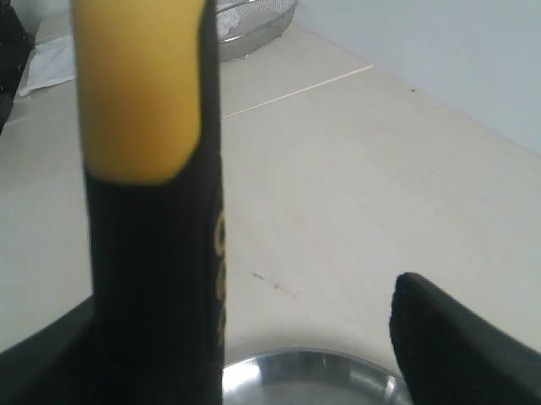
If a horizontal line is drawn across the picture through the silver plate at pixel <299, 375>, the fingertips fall above it.
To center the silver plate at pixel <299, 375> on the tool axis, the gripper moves 27 millimetres to the right and 194 millimetres down.
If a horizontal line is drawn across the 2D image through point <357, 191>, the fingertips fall below it.
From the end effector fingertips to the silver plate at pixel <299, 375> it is 257 millimetres.
